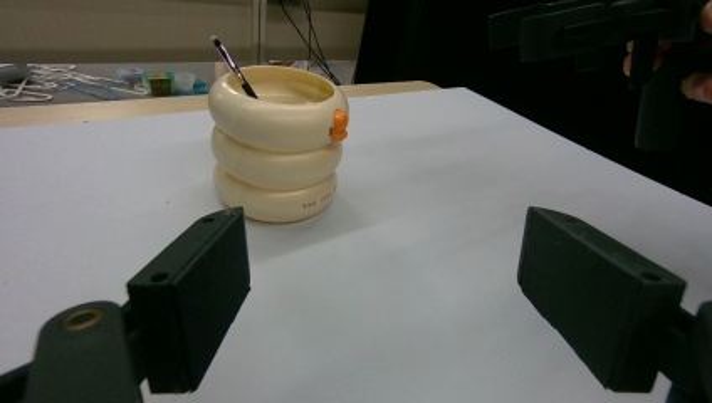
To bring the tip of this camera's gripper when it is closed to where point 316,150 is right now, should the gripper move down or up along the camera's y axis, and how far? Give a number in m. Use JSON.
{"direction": "up", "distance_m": 0.045}

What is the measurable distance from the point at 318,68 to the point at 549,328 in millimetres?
1785

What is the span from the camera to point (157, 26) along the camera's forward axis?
1.46 meters

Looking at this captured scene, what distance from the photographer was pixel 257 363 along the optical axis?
202 millimetres

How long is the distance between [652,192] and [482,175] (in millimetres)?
251

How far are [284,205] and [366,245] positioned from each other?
7.3cm

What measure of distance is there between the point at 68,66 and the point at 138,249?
2662mm

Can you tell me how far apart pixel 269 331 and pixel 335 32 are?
184.5cm

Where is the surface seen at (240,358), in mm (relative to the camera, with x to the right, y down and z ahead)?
(-65, 88, 203)

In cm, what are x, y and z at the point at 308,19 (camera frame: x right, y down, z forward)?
(-22.7, -86.2, 171.4)

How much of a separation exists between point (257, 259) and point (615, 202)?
424 millimetres

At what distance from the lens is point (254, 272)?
0.25m

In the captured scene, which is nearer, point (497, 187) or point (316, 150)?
point (316, 150)

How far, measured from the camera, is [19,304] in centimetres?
20.6

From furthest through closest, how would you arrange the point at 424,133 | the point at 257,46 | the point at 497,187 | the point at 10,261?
the point at 257,46 → the point at 424,133 → the point at 497,187 → the point at 10,261

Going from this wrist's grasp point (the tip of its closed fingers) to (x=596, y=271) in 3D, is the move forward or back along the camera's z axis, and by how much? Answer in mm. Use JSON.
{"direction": "back", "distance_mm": 38}

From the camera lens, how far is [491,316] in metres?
0.26

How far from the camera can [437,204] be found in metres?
0.36

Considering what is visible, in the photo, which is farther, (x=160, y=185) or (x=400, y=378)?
(x=160, y=185)

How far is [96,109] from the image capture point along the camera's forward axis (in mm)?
443

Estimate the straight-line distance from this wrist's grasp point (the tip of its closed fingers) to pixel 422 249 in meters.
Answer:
0.20

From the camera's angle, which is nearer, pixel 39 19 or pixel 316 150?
pixel 316 150

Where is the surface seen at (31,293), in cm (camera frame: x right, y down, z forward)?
(-19.1, 5.4, 21.3)

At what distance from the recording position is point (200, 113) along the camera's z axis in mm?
433

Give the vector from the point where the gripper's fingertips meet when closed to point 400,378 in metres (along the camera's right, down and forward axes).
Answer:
(0.016, 0.095, 0.096)

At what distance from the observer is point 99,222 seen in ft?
0.87

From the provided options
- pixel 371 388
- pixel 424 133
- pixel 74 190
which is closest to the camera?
pixel 371 388
